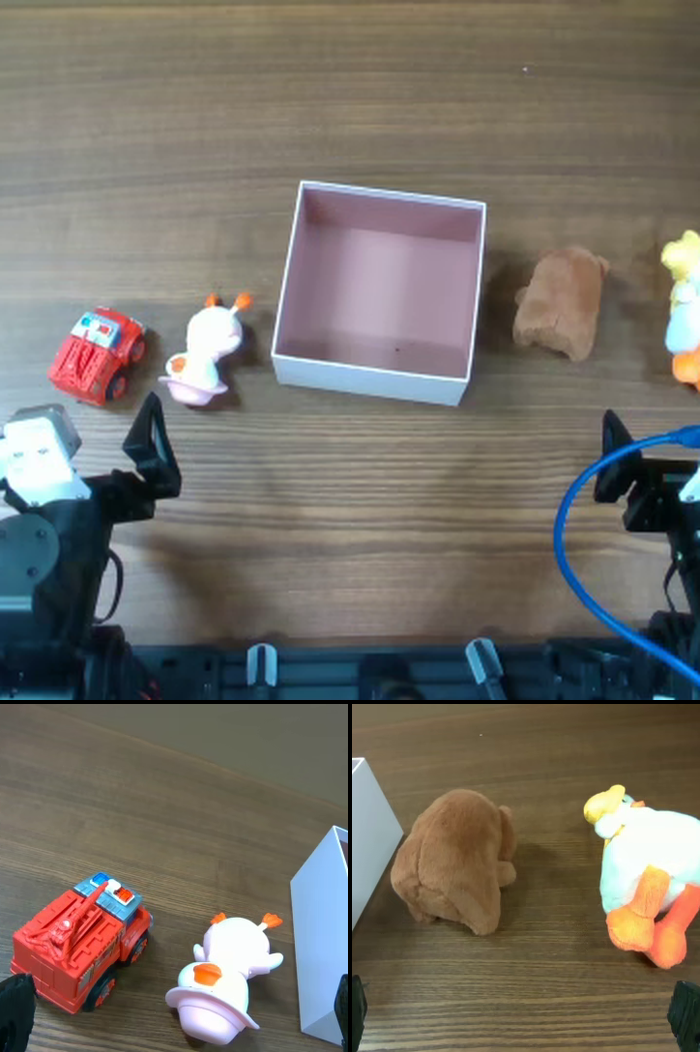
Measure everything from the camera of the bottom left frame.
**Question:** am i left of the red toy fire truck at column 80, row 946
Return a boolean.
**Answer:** false

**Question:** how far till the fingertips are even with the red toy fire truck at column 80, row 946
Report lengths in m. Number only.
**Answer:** 0.070

